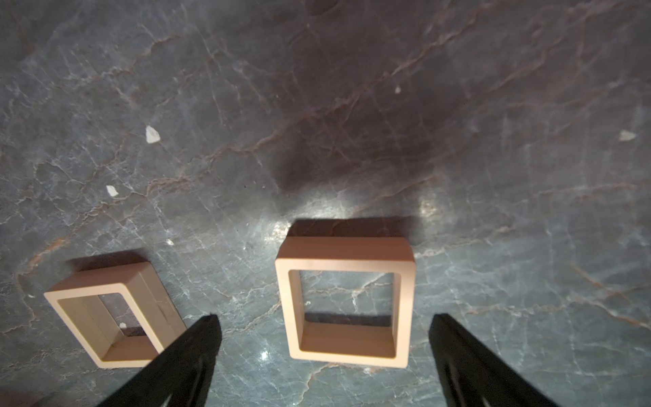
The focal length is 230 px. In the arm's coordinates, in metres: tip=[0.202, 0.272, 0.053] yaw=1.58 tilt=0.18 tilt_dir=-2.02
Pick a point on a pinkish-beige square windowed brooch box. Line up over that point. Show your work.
Pinkish-beige square windowed brooch box: pixel (324, 342)
Spot straight below the gripper: (334, 261)
Offset right in the image ≈ -0.003 m
Offset up in the image ≈ -0.048 m
Image right, in the arm's axes = (cos(yaw), sin(yaw)) = (cos(1.58), sin(1.58)) = (-0.009, 1.000)
Image up, in the arm's axes = (-sin(yaw), cos(yaw)) = (-1.000, -0.009)
Move = offset right × image right + offset up × image up = -0.003 × (-0.009, 1.000) + (-0.048) × (-1.000, -0.009) = (0.048, -0.003) m
Goal = tip + move = (0.202, 0.272) + (0.048, -0.003) = (0.250, 0.269) m
Length of the move = √(0.048² + (-0.003)²) = 0.048 m
Lined up to begin with (within 0.02 m)? 0.048 ≥ 0.02, so no
